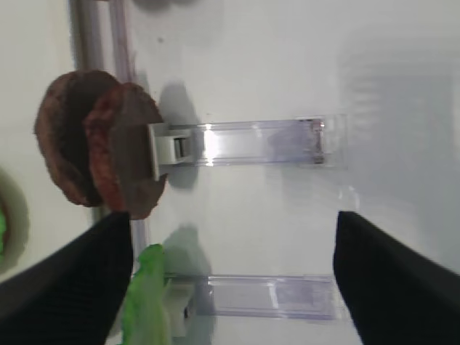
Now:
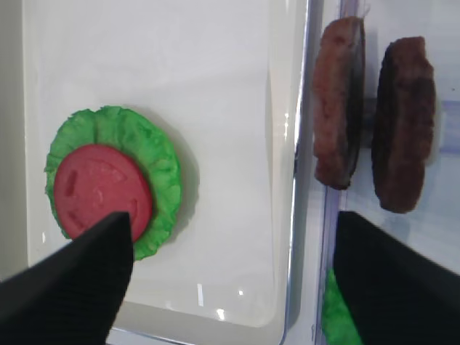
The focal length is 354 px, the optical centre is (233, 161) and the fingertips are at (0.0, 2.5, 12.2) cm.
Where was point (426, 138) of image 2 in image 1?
[104, 163]
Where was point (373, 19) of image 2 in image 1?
[142, 62]
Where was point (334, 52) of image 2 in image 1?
[44, 104]
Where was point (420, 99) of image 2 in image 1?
[94, 136]
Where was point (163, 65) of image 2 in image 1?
out of view
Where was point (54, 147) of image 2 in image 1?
out of view
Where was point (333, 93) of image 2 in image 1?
[44, 136]
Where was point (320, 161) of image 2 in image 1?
[60, 187]
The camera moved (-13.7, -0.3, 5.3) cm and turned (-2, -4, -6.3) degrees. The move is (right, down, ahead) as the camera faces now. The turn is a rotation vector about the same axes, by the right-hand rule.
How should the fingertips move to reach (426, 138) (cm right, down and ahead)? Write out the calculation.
Match in image 1: (104, 163)
Lens distortion: small
Without the rotation = (104, 163) rotated by (2, 4, 6.3) degrees = (132, 138)
Disparity in x = 132 - 426 = -294 px
Pixels from centre = 132 - 233 = -101 px
Depth = (focal length × move right - pixels from centre × move ahead) / disparity = (354 × (-13.7) - (-101) × 5.3) / (-294) = (-4849.8 - (-535.3)) / (-294) = -4314.5 / (-294) = 14.7 cm
Right of the camera = (x - centre x) × depth / focal length = (426 - 233) × 14.7 / 354 = 8.0 cm
Down from the camera = (y - centre y) × depth / focal length = (138 - 161) × 14.7 / 354 = -1.0 cm
From the fingertips = (right, down, depth) - fingertips = (8.0, -1.0, 14.7) - (0.0, 2.5, 12.2) = (8.0, -3.5, 2.5) cm
Would the fingertips close on that exact spot? no
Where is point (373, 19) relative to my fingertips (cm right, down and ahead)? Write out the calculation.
Match in image 1: (142, 62)
Lens distortion: small
Without the rotation = (142, 62) rotated by (2, 4, 6.3) degrees = (179, 42)
Disparity in x = 179 - 373 = -194 px
Pixels from centre = 179 - 233 = -54 px
Depth = (focal length × move right - pixels from centre × move ahead) / disparity = (354 × (-13.7) - (-54) × 5.3) / (-194) = (-4849.8 - (-286.2)) / (-194) = -4563.6 / (-194) = 23.5 cm
Right of the camera ≈ 9.2 cm
Down from the camera ≈ -9.3 cm
From the fingertips = (right, down, depth) - fingertips = (9.2, -9.3, 23.5) - (0.0, 2.5, 12.2) = (9.2, -11.8, 11.3) cm
Would the fingertips close on that exact spot? no
